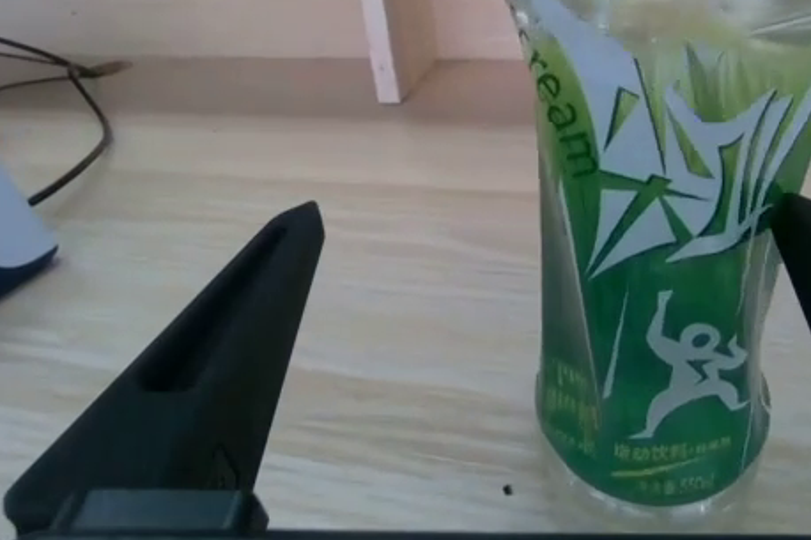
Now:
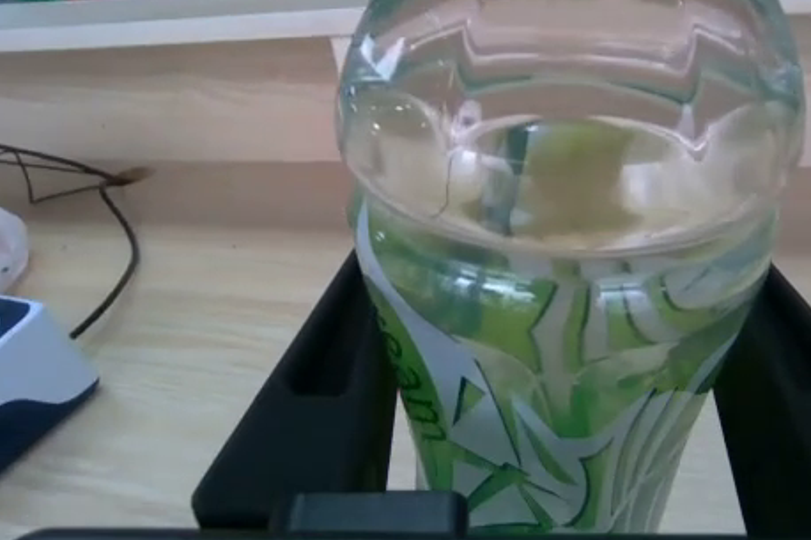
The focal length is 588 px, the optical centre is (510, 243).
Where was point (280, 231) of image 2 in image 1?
[272, 117]
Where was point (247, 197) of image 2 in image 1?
[235, 88]
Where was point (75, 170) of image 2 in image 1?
[42, 60]
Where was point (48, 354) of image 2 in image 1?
out of view
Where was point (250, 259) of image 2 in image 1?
[238, 142]
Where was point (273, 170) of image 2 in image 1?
[265, 64]
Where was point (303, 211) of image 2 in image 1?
[298, 100]
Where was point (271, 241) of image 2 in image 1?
[262, 126]
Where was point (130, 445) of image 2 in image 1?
[92, 314]
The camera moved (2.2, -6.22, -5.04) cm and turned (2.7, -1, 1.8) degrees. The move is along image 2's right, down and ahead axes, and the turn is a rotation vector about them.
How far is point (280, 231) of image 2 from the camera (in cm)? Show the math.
Same point in image 1: (272, 117)
Lens distortion: small
With the camera's turn undone = (272, 117) rotated by (-2.7, 1, -1.8) degrees = (283, 154)
Parallax in y = 154 - 231 = -77 px
Pixels from centre = 154 - 243 = -89 px
Depth = (focal length × move down - pixels from centre × move ahead) / parallax = (588 × (-6.22) - (-89) × (-5.04)) / (-77) = (-3657.36 - 448.56) / (-77) = -4105.92 / (-77) = 53.3 cm
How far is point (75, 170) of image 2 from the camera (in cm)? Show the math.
Same point in image 1: (42, 60)
Lens distortion: small
With the camera's turn undone = (42, 60) rotated by (-2.7, 1, -1.8) degrees = (59, 106)
Parallax in y = 106 - 170 = -64 px
Pixels from centre = 106 - 243 = -137 px
Depth = (focal length × move down - pixels from centre × move ahead) / parallax = (588 × (-6.22) - (-137) × (-5.04)) / (-64) = (-3657.36 - 690.48) / (-64) = -4347.84 / (-64) = 67.9 cm
